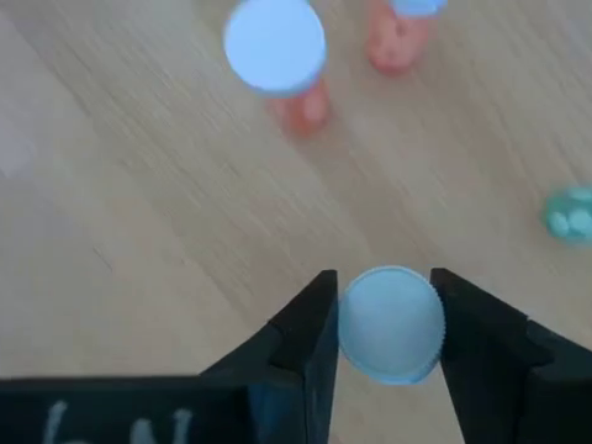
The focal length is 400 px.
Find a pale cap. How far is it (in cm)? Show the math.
Location: (389, 323)
Edge pixels: (391, 267), (391, 384)
Apparent size = 384 - 267 = 117 px
Real size ~ 2.6 cm
Depth = focal length * real size / apparent size = 400 * 2.6 / 117 = 8.9 cm
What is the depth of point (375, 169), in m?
0.16
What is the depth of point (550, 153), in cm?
16.1
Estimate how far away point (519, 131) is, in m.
0.16
